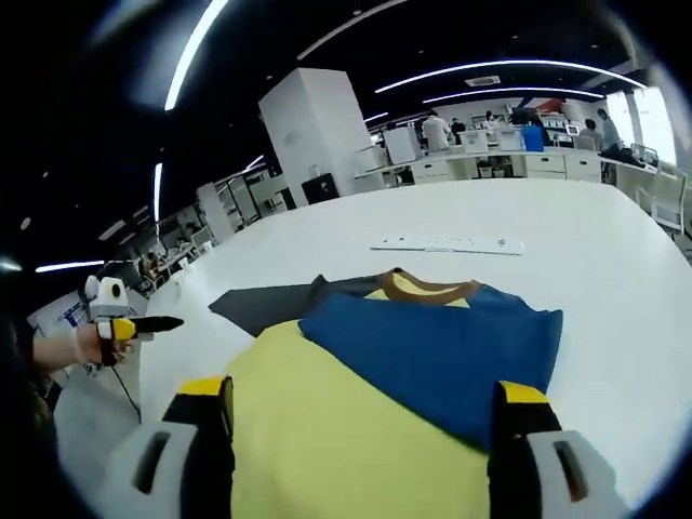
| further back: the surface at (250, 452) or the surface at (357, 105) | surface at (357, 105) |
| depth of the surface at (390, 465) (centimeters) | 12.0 |
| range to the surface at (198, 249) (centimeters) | 361.3 |
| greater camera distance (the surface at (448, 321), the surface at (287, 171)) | surface at (287, 171) |
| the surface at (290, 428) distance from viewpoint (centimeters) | 16.7 |
